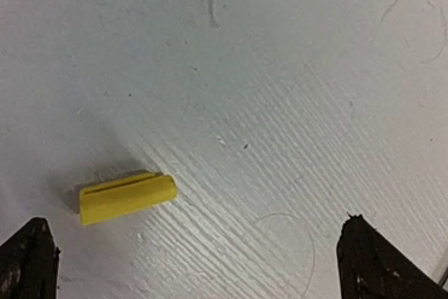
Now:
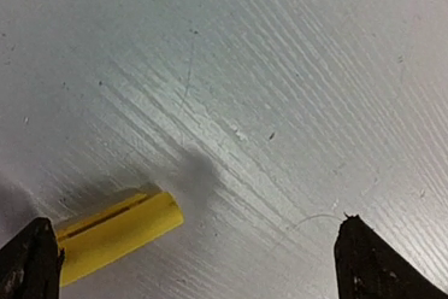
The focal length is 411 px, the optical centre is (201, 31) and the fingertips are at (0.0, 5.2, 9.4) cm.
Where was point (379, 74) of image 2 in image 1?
[333, 112]
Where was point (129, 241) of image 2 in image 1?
[137, 203]
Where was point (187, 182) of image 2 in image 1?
[183, 170]
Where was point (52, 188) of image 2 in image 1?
[86, 160]
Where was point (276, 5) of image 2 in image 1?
[252, 56]
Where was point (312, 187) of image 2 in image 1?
[276, 190]
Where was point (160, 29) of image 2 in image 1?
[171, 64]
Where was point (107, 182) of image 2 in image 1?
[126, 161]
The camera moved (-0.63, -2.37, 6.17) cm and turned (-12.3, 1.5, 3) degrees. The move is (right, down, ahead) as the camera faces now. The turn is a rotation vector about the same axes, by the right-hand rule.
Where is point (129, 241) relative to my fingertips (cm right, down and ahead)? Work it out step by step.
Same point in image 1: (137, 203)
Lens distortion: noticeable, but triangulation still works here
With the camera's turn undone = (137, 203) rotated by (12.3, -1.5, -3) degrees = (137, 110)
Shift in y = 110 - 241 = -131 px
Pixels from centre = 110 - 31 = 79 px
Depth = (focal length · move down - pixels from centre · move ahead) / shift = (411 · (-2.37) - 79 · 6.17) / (-131) = (-974.07 - 487.43) / (-131) = -1461.5 / (-131) = 11.2 cm
Right of the camera ≈ -2.2 cm
Down from the camera ≈ 6.4 cm
From the fingertips = (right, down, depth) - fingertips = (-2.2, 6.4, 11.2) - (0.0, 5.2, 9.4) = (-2.2, 1.2, 1.8) cm
Is that point where the fingertips would close? maybe
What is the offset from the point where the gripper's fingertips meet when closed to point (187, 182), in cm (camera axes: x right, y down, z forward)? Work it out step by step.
Same point in image 1: (183, 170)
Lens distortion: small
With the camera's turn undone = (183, 170) rotated by (12.3, -1.5, -3) degrees = (178, 78)
Shift in y = 78 - 182 = -104 px
Pixels from centre = 78 - 31 = 47 px
Depth = (focal length · move down - pixels from centre · move ahead) / shift = (411 · (-2.37) - 47 · 6.17) / (-104) = (-974.07 - 289.99) / (-104) = -1264.06 / (-104) = 12.2 cm
Right of the camera ≈ -0.4 cm
Down from the camera ≈ 4.7 cm
From the fingertips = (right, down, depth) - fingertips = (-0.4, 4.7, 12.2) - (0.0, 5.2, 9.4) = (-0.4, -0.5, 2.8) cm
Is that point where the fingertips would close? no
